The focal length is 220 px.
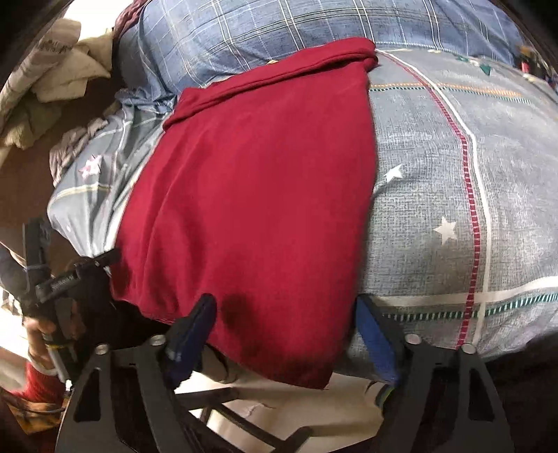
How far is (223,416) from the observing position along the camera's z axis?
14.16 inches

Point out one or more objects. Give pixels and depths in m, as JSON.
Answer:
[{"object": "pale floor", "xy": [307, 407], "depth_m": 0.385}]

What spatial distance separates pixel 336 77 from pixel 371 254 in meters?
0.189

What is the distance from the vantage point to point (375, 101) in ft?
0.467

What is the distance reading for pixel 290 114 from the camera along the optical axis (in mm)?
167

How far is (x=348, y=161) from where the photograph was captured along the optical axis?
0.407ft

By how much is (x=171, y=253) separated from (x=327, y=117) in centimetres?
16.4

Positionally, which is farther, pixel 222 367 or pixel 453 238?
pixel 222 367

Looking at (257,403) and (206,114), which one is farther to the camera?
(257,403)

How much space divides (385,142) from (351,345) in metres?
0.127

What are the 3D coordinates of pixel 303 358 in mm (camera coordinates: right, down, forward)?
(11, 63, 99)

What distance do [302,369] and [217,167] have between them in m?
0.168

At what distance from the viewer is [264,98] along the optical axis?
0.676ft

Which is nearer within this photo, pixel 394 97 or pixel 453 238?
pixel 453 238

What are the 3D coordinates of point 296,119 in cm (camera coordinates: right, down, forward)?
(1.1, -9.8, 16.0)

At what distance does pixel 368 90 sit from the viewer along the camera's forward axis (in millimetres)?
152

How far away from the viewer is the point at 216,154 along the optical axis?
18.6 cm

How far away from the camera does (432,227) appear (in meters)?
0.094
